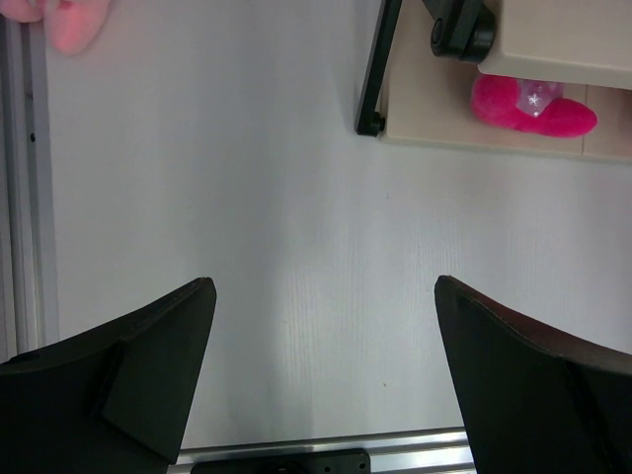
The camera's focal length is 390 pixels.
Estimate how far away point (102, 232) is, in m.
0.40
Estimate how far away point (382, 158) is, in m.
0.43
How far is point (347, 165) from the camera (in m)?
0.42
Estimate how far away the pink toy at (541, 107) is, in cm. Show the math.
Physical size ≈ 11.1 cm
Edge pixels: (471, 99), (594, 114)
Size in pixels = √((594 - 471)² + (114 - 99)²) = 124 px
Depth = focal length × physical size / size in pixels = 390 × 11.1 / 124 = 34.9 cm
